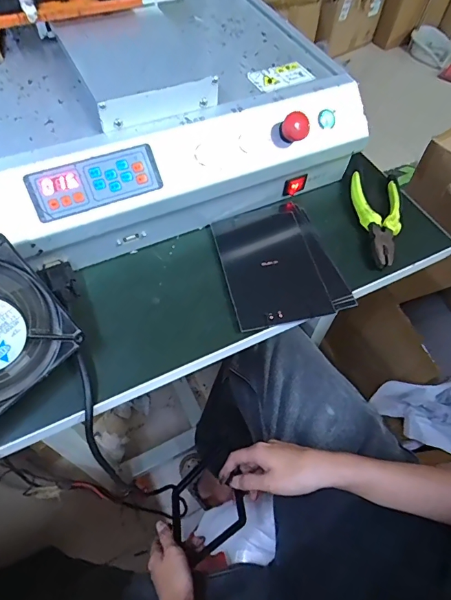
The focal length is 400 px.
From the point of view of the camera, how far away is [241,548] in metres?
0.515

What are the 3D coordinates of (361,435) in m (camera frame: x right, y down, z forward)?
(0.170, 0.170, 0.500)

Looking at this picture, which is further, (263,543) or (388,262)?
(263,543)

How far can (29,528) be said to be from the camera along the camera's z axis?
0.969 metres

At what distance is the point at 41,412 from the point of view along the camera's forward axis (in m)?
0.357

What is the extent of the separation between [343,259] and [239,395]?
320 millimetres

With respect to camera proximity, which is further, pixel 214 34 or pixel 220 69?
pixel 214 34

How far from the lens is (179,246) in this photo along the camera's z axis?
460 mm

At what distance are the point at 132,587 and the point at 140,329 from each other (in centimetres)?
42.0

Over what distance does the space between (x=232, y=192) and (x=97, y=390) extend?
0.248 m

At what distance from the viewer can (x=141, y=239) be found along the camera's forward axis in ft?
1.452

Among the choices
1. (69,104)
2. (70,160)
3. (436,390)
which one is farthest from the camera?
(436,390)

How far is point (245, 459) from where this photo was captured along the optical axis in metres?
0.482

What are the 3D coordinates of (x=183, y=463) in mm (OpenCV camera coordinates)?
(-105, 412, 1004)

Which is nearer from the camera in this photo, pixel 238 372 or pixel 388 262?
pixel 388 262

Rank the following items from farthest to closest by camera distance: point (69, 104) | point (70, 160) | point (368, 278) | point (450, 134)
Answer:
point (450, 134) > point (368, 278) > point (69, 104) > point (70, 160)

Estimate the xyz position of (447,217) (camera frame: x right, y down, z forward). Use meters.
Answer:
(0.445, -0.166, 0.802)

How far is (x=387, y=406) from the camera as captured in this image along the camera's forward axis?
28.26 inches

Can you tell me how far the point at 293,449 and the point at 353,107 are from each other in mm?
394

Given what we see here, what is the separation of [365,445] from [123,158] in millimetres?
429

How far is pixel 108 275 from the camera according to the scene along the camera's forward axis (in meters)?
0.434

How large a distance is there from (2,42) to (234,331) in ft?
1.358

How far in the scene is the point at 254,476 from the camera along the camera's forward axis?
1.518 feet
